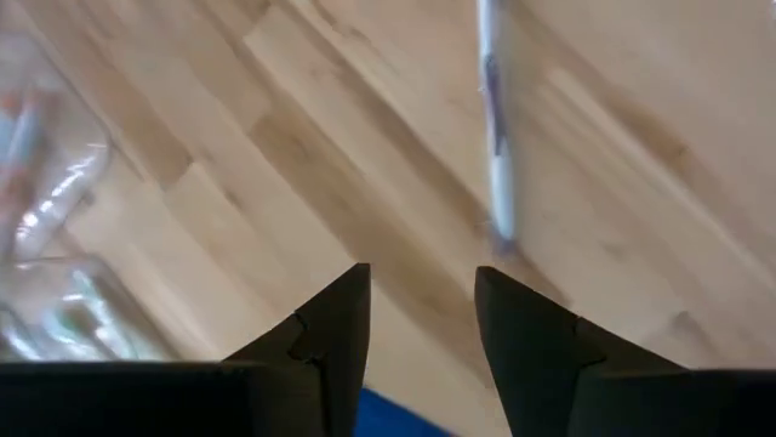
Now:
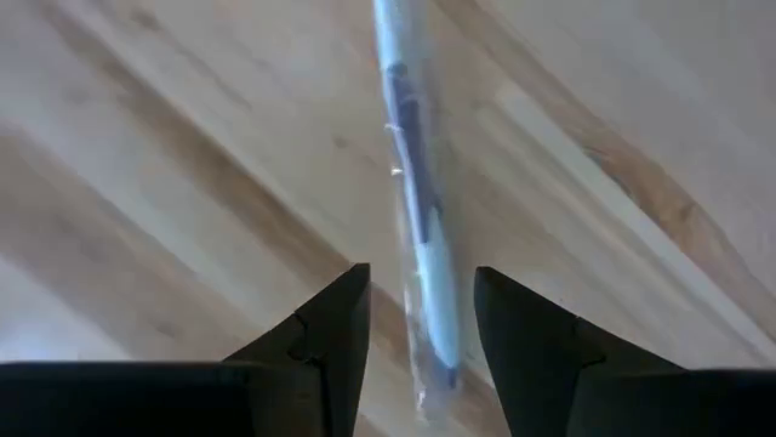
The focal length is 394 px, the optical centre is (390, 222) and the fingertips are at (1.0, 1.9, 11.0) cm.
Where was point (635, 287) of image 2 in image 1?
[640, 200]
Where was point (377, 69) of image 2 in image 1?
[476, 56]
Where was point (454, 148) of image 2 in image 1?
[520, 106]
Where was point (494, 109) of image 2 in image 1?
[548, 84]
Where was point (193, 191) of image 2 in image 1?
[369, 127]
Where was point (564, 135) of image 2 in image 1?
[592, 99]
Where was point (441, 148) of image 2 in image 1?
[512, 106]
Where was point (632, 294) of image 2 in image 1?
[637, 204]
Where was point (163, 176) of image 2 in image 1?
[353, 117]
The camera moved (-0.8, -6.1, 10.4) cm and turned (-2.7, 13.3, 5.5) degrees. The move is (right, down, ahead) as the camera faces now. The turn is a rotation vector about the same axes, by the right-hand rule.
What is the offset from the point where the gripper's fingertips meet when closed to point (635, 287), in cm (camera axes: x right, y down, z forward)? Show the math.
In image 1: (640, 200)
Lens distortion: small
With the camera's turn undone = (640, 200) rotated by (2.7, -13.3, -5.5) degrees = (524, 167)
Shift in y = 167 − 287 = -120 px
Pixels from centre = 167 − 222 = -55 px
Depth = (focal length × move down − pixels from centre × move ahead) ÷ shift = (394 × (-6.1) − (-55) × 10.4) ÷ (-120) = (-2403.4 − (-572)) ÷ (-120) = -1831.4 ÷ (-120) = 15.3 cm
Right of the camera = (x − centre x) × depth ÷ focal length = (635 − 390) × 15.3 ÷ 394 = 9.5 cm
Down from the camera = (y − centre y) × depth ÷ focal length = (287 − 222) × 15.3 ÷ 394 = 2.5 cm
Offset = (right, down, depth) − fingertips = (9.5, 2.5, 15.3) − (1.0, 1.9, 11.0) = (8.5, 0.6, 4.3) cm
Between the fingers? no
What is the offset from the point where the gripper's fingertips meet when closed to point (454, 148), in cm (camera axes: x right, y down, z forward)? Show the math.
In image 1: (520, 106)
Lens distortion: small
With the camera's turn undone = (520, 106) rotated by (2.7, -13.3, -5.5) degrees = (413, 84)
Shift in y = 84 − 148 = -64 px
Pixels from centre = 84 − 222 = -138 px
Depth = (focal length × move down − pixels from centre × move ahead) ÷ shift = (394 × (-6.1) − (-138) × 10.4) ÷ (-64) = (-2403.4 − (-1435.2)) ÷ (-64) = -968.2 ÷ (-64) = 15.1 cm
Right of the camera = (x − centre x) × depth ÷ focal length = (454 − 390) × 15.1 ÷ 394 = 2.5 cm
Down from the camera = (y − centre y) × depth ÷ focal length = (148 − 222) × 15.1 ÷ 394 = -2.8 cm
Offset = (right, down, depth) − fingertips = (2.5, -2.8, 15.1) − (1.0, 1.9, 11.0) = (1.5, -4.7, 4.1) cm
Between the fingers? no
